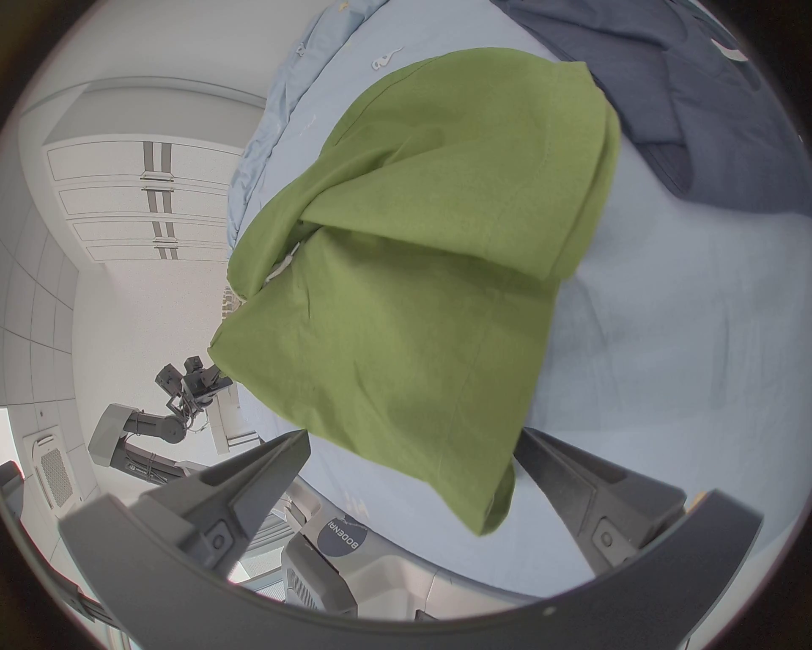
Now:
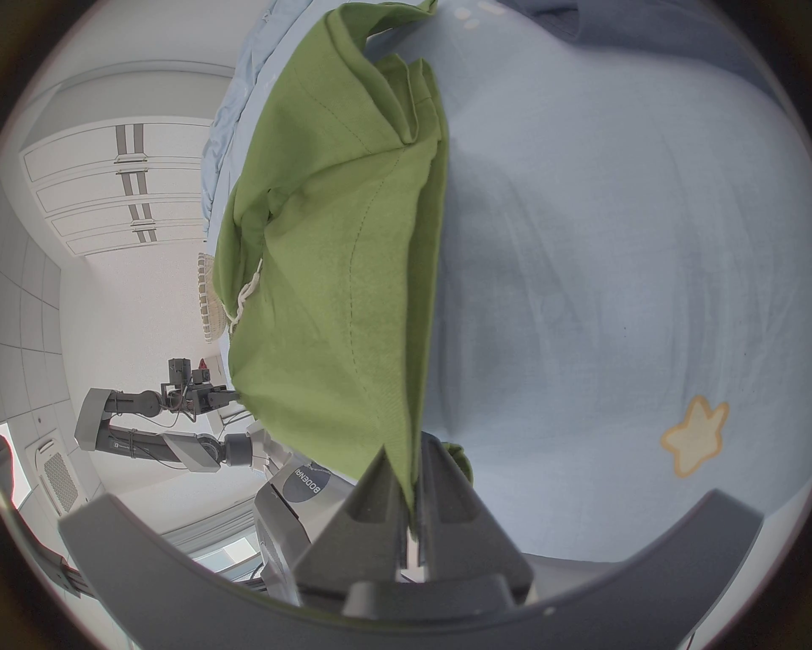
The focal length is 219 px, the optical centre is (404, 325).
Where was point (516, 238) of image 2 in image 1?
[595, 390]
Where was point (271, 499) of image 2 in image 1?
[305, 550]
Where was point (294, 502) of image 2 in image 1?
[331, 555]
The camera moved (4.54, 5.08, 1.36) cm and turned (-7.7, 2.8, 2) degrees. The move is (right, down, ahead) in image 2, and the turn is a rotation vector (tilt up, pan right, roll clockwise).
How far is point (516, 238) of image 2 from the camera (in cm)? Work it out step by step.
In image 1: (595, 390)
Lens distortion: too large to triangulate
Depth by eye: about 7.7 cm
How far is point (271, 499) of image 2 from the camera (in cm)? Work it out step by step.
In image 1: (305, 550)
Lens distortion: too large to triangulate
Depth by eye: about 22.4 cm
